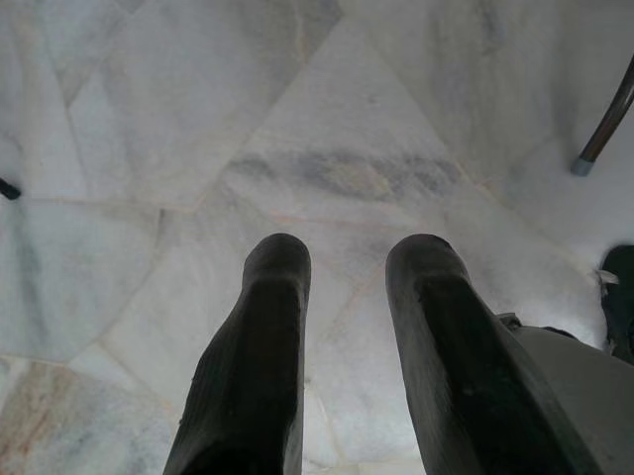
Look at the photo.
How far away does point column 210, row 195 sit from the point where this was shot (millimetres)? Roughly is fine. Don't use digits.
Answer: six hundred eighty millimetres
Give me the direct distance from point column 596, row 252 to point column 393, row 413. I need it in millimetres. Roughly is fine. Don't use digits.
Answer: three hundred seventy-nine millimetres
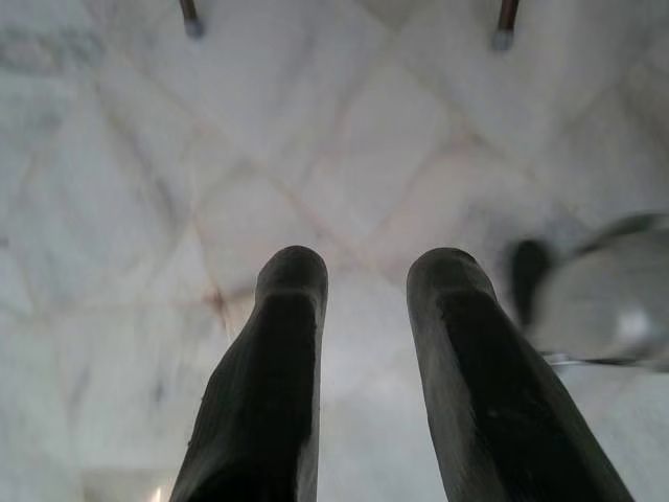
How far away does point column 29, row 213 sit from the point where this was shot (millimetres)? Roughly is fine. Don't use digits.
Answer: seven hundred sixty-seven millimetres
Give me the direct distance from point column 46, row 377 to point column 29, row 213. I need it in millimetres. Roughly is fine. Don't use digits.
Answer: three hundred four millimetres
